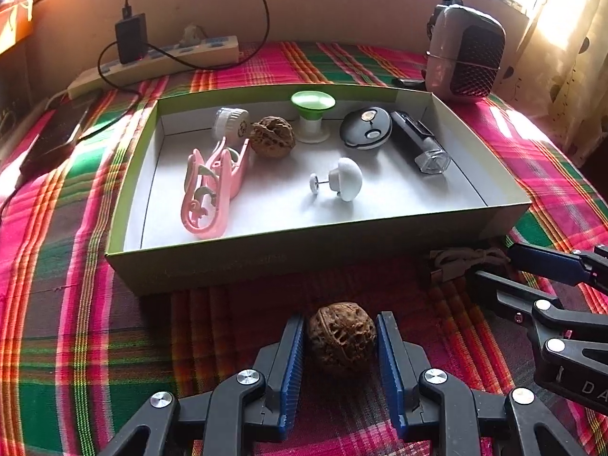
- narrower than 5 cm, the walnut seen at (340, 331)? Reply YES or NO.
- YES
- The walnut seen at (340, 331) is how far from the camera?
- 10.5 cm
